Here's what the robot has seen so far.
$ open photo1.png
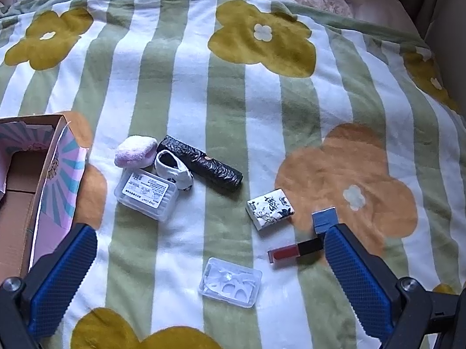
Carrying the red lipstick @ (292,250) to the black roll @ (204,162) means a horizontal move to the left in the frame.
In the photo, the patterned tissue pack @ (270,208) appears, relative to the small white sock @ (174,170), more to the right.
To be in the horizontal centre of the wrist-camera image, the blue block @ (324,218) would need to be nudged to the left.
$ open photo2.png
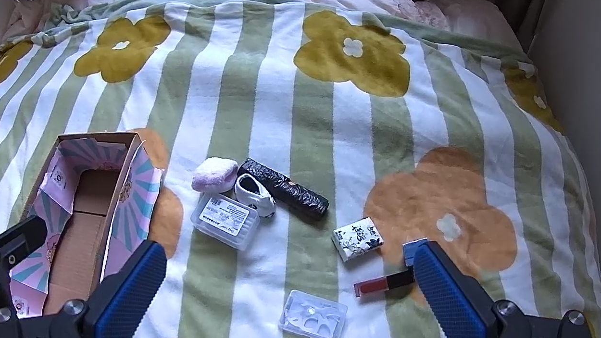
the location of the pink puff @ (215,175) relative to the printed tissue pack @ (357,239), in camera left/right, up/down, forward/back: 20 cm to the left, 9 cm up and 1 cm forward
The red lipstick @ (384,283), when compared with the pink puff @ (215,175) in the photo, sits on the right.
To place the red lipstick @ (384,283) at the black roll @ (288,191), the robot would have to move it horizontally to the left in the image.
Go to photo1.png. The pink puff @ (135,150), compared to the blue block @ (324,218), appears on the left side in the image.
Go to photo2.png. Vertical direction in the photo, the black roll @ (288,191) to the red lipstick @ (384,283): down.
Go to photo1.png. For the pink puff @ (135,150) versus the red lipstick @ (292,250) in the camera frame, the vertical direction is up.
